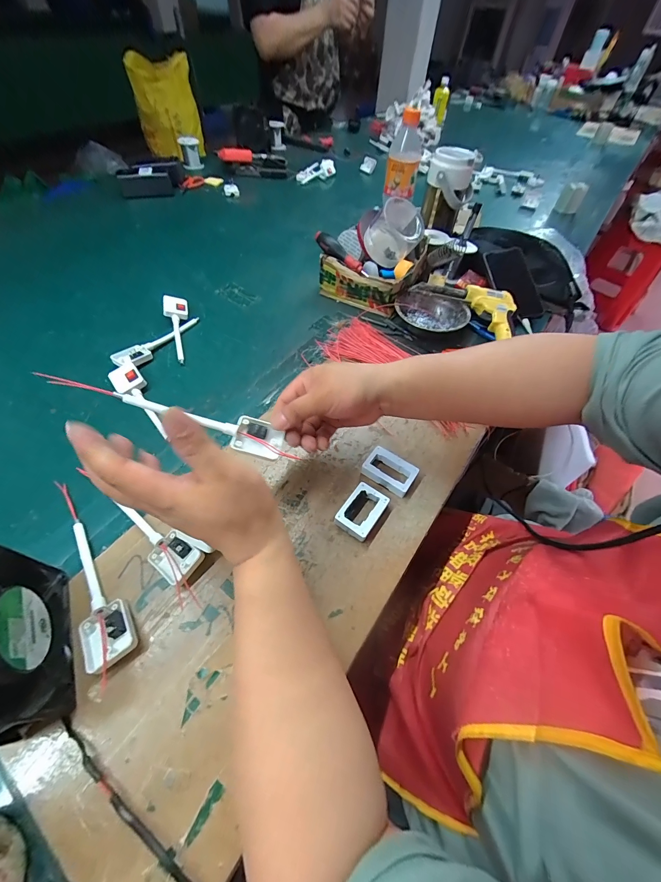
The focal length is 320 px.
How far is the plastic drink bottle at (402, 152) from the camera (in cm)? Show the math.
Edge pixels: (415, 107), (395, 197)
Real size ~ 17.9 cm
Apparent size = sqrt((415 - 395)**2 + (197 - 107)**2) = 92 px
Distance = focal length * real size / apparent size = 320 * 17.9 / 92 = 62.3 cm
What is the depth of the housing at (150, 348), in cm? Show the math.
Edge pixels: (111, 360), (199, 320)
Real size ~ 15.9 cm
Apparent size = sqrt((199 - 111)**2 + (360 - 320)**2) = 97 px
Distance = focal length * real size / apparent size = 320 * 15.9 / 97 = 52.5 cm
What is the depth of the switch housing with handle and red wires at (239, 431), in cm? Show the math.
Edge pixels: (32, 374), (284, 444)
Real size ~ 25.7 cm
Apparent size = sqrt((284 - 32)**2 + (444 - 374)**2) = 262 px
Distance = focal length * real size / apparent size = 320 * 25.7 / 262 = 31.4 cm
